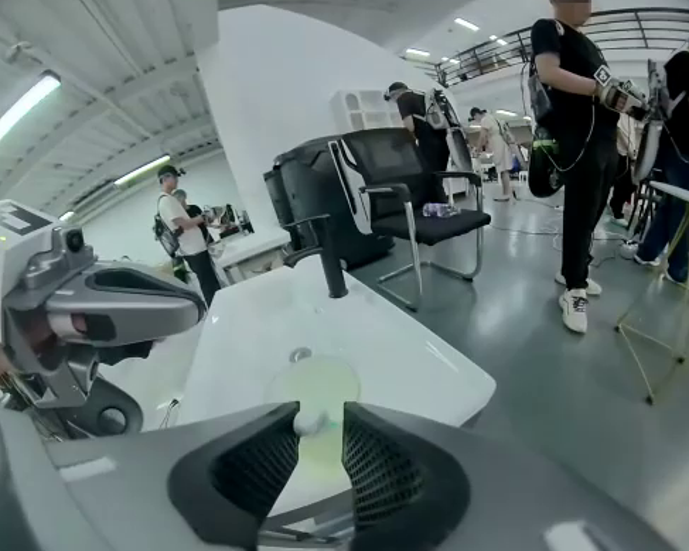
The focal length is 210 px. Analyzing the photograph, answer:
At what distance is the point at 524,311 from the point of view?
3.023 feet

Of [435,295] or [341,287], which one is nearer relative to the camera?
[341,287]

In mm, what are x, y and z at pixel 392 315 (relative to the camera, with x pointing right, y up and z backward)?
(82, -67, -358)

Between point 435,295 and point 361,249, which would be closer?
point 435,295

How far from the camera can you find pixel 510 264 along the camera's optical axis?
1.34 meters

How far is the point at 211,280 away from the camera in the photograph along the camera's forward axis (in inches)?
82.80

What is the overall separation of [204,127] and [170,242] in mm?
2637

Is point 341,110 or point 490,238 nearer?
point 490,238

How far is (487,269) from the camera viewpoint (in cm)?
135.7

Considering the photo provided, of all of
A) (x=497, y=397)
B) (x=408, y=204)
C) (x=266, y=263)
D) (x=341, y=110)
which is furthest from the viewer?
(x=341, y=110)

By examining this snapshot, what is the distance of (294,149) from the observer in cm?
142.4

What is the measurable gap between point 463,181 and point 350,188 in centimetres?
340.3

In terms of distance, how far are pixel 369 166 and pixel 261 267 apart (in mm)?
949

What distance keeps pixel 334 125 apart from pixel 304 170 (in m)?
1.65

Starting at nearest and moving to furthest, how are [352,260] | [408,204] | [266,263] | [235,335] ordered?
1. [235,335]
2. [408,204]
3. [266,263]
4. [352,260]

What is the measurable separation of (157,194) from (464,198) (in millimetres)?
6406

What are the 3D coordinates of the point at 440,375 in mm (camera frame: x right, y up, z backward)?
(119, -118, -234)

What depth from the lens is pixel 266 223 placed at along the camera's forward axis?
192.5 cm

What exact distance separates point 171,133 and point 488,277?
475.8 cm

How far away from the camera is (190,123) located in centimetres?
277.6

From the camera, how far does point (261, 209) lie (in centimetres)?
187.6

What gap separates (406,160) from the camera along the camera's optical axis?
122.5cm

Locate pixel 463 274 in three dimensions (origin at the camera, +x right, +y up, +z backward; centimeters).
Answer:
(76.2, 1.7, -130.4)
